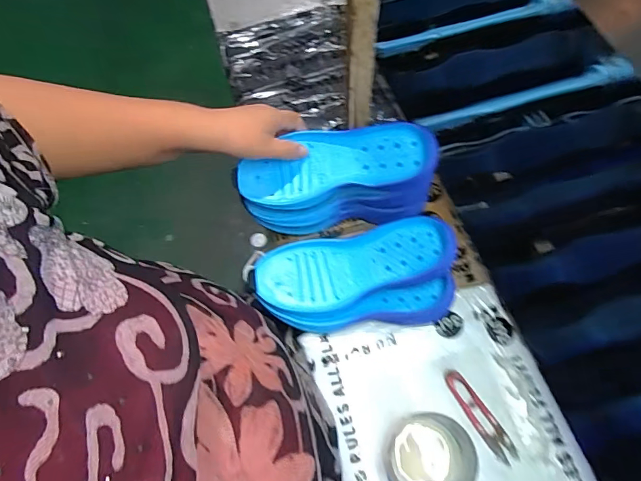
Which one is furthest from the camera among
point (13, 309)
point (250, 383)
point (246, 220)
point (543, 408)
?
point (246, 220)

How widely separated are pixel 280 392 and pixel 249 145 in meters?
0.26

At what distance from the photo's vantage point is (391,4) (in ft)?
2.45

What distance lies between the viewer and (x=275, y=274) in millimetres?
493

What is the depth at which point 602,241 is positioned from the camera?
563 millimetres

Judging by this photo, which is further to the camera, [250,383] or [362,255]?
[362,255]

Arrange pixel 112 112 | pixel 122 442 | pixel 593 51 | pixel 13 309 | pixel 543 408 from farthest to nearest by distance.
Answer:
pixel 593 51, pixel 543 408, pixel 112 112, pixel 122 442, pixel 13 309

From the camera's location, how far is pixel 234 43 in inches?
27.30

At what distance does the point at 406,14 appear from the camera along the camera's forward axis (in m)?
0.78

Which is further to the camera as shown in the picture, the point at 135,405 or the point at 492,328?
the point at 492,328

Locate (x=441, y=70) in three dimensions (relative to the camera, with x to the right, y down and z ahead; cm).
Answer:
(21.1, -29.6, 72.1)

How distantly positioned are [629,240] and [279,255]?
1.560ft

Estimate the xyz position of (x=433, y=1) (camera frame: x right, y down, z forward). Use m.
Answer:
(0.208, -0.442, 0.763)

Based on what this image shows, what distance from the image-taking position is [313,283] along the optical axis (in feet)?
1.61

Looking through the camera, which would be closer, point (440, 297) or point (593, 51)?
point (440, 297)

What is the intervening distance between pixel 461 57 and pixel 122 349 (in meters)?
0.73

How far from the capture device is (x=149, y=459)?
0.21 m

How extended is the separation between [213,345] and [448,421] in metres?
0.24

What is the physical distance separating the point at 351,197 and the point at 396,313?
147mm

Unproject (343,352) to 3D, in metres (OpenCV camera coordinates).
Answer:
(0.027, 0.131, 0.484)

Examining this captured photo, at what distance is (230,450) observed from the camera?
0.938 feet

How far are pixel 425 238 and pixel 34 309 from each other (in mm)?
382
